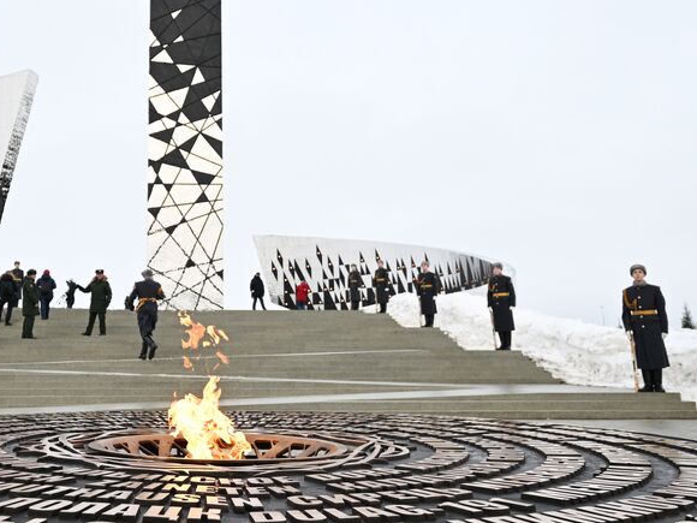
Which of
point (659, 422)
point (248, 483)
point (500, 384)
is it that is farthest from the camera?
point (500, 384)

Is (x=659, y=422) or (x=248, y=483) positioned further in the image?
(x=659, y=422)

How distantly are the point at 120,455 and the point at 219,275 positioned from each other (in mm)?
24035

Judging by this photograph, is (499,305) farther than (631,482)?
Yes

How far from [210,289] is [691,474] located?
24401 mm

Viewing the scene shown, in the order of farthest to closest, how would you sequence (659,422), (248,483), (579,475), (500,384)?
(500,384) > (659,422) > (579,475) > (248,483)

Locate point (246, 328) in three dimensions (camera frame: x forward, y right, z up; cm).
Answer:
(1687, -231, -150)

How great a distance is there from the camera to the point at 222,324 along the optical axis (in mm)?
17324

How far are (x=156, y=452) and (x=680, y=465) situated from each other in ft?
7.56

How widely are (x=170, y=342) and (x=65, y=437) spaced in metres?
11.9

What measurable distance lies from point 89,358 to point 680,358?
9.80 metres

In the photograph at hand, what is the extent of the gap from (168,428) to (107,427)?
1.38 ft

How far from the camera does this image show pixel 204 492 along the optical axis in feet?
8.44

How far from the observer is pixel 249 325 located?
1723 cm

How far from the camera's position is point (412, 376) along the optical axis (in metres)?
13.1

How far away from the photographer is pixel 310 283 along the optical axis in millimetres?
44768

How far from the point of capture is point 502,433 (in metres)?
4.40

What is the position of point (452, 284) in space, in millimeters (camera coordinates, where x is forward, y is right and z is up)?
(56716, 6671, -1700)

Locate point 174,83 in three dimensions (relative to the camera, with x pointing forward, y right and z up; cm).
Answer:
(2709, -630, 635)

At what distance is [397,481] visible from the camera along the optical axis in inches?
114

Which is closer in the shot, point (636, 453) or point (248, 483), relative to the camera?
point (248, 483)

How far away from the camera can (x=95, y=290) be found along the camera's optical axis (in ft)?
48.4

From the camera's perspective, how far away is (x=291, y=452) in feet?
12.3
